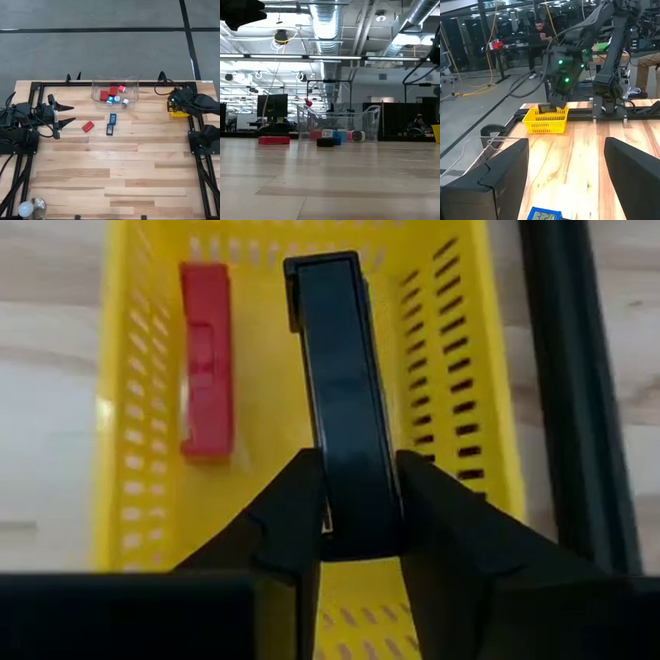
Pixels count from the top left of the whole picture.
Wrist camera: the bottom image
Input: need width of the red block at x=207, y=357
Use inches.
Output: 0.5 inches
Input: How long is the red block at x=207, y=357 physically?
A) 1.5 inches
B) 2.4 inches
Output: B
